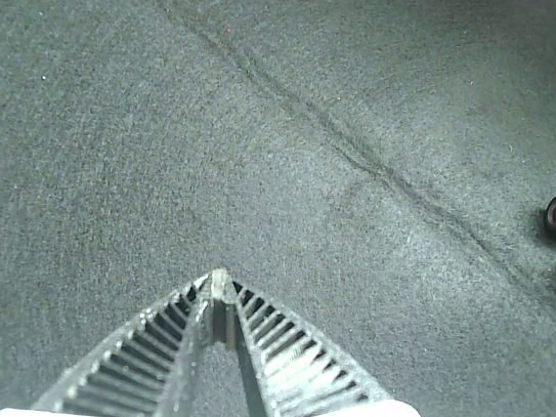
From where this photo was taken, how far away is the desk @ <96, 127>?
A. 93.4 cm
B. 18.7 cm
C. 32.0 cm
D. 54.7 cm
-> B
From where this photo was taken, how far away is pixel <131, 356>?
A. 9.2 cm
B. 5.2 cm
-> A
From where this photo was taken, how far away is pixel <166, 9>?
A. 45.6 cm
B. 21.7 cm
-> B
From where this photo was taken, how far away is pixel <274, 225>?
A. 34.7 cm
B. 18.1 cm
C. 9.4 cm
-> B
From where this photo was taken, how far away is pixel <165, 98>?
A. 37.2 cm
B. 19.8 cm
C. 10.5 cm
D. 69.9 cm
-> B
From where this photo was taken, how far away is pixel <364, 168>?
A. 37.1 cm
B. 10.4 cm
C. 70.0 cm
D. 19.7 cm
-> D
